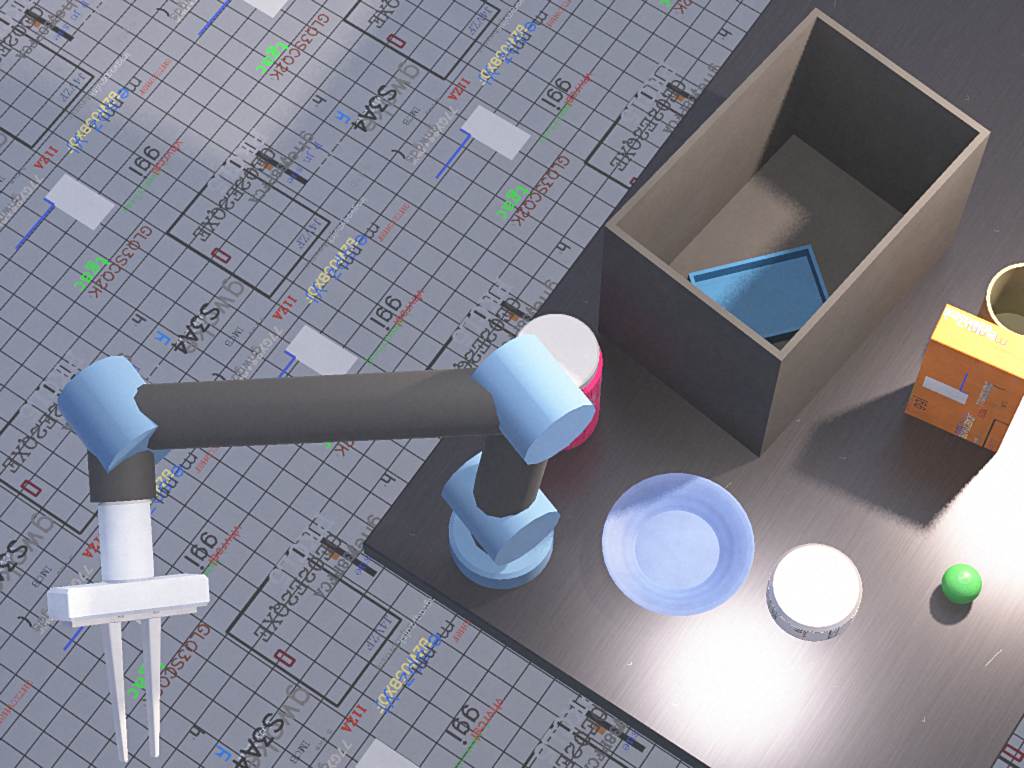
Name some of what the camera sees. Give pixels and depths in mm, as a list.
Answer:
- can (814, 592): 2237 mm
- plate (678, 544): 2289 mm

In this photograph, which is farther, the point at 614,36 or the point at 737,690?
the point at 614,36

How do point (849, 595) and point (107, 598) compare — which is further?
point (849, 595)

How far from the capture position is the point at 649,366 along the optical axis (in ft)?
7.723

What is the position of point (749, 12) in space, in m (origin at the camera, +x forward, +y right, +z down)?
(3.343, 0.321, -0.503)

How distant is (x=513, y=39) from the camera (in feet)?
10.918

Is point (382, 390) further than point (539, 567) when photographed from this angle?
No

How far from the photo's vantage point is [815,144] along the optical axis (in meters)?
2.450

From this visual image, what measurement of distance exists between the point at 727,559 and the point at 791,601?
0.257 ft

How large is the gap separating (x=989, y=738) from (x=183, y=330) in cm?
132.1

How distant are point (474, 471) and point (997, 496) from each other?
0.504 m

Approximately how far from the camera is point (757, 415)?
2.255 m

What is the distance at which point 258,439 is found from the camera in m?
2.077

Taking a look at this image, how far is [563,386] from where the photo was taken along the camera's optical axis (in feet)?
6.614

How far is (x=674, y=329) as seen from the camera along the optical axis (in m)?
2.244

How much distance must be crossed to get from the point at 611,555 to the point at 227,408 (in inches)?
16.14

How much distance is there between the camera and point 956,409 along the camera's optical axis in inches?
90.14

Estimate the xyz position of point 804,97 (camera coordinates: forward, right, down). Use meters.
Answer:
(2.396, 0.284, -0.278)
